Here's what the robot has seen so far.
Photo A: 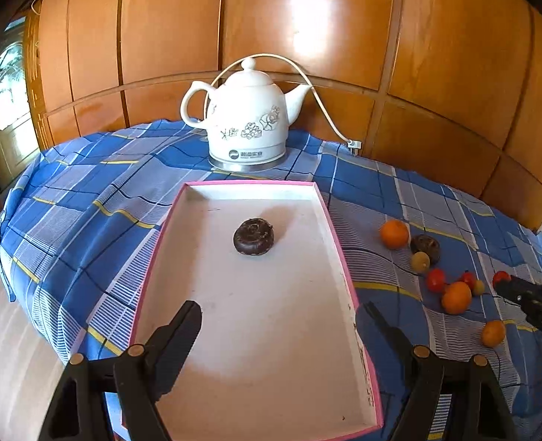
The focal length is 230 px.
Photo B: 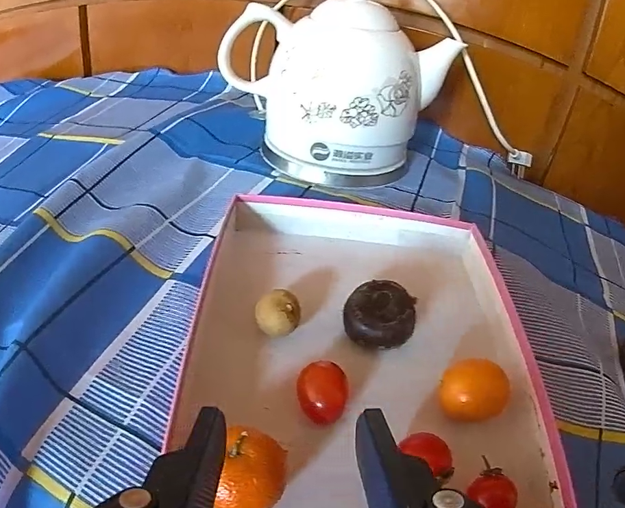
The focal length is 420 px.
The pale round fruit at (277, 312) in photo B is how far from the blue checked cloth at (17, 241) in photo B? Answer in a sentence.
The pale round fruit at (277, 312) in photo B lies at a distance from the blue checked cloth at (17, 241) in photo B of about 8.2 inches.
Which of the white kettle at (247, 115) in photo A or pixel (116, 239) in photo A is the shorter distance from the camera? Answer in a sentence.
For the white kettle at (247, 115) in photo A versus pixel (116, 239) in photo A, closer to the camera is pixel (116, 239) in photo A.
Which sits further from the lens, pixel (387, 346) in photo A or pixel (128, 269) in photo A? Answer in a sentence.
Between pixel (387, 346) in photo A and pixel (128, 269) in photo A, the one that lies farther from the camera is pixel (128, 269) in photo A.
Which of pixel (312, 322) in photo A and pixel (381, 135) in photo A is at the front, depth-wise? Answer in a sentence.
Between pixel (312, 322) in photo A and pixel (381, 135) in photo A, the one closer to the camera is pixel (312, 322) in photo A.
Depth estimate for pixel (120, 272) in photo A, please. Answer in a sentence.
The distance from the camera to pixel (120, 272) in photo A comes out to 8.6 inches.
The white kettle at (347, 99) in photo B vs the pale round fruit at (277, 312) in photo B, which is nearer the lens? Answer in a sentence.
Of the white kettle at (347, 99) in photo B and the pale round fruit at (277, 312) in photo B, nearest the camera position is the pale round fruit.
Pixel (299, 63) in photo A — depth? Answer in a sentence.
Along the camera's viewing axis, pixel (299, 63) in photo A is 16.8 inches out.
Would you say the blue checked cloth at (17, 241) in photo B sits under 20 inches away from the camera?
Yes.
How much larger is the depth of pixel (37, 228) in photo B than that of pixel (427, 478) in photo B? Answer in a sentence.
The difference in camera distance, pixel (37, 228) in photo B minus pixel (427, 478) in photo B, is 7.7 inches.
